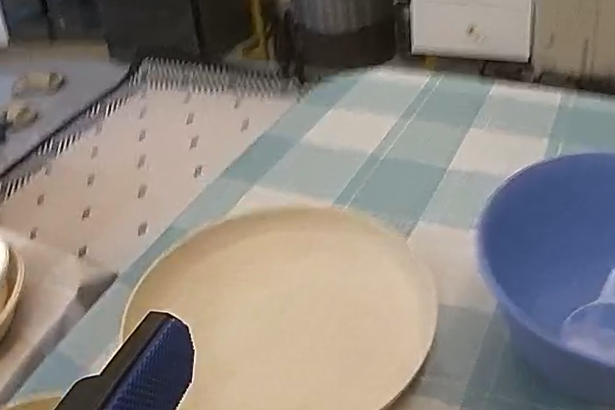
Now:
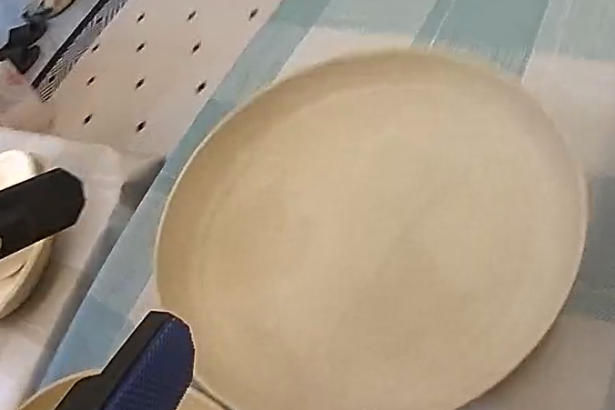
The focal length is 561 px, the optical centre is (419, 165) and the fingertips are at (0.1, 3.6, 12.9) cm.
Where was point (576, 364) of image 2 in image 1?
out of view
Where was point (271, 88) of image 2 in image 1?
[221, 222]
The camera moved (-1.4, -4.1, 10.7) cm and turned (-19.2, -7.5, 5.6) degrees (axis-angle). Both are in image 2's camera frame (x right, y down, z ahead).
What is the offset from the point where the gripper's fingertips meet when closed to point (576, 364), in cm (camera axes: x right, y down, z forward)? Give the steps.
Match in image 1: out of view, so can't triangulate
Depth ≈ 21.6 cm
Right of the camera ≈ 6.5 cm
Down from the camera ≈ 8.3 cm
Offset = (right, down, depth) − fingertips = (6.5, 8.3, 21.6) − (0.1, 3.6, 12.9) = (6.4, 4.7, 8.7) cm
Would the fingertips close on that exact spot? no
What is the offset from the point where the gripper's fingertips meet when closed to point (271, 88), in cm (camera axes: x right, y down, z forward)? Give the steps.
Match in image 1: (221, 222)
Lens distortion: too large to triangulate
Depth ≈ 32.1 cm
Right of the camera ≈ -8.8 cm
Down from the camera ≈ -4.5 cm
Offset = (right, down, depth) − fingertips = (-8.8, -4.5, 32.1) − (0.1, 3.6, 12.9) = (-8.9, -8.1, 19.2) cm
Would the fingertips close on that exact spot? no
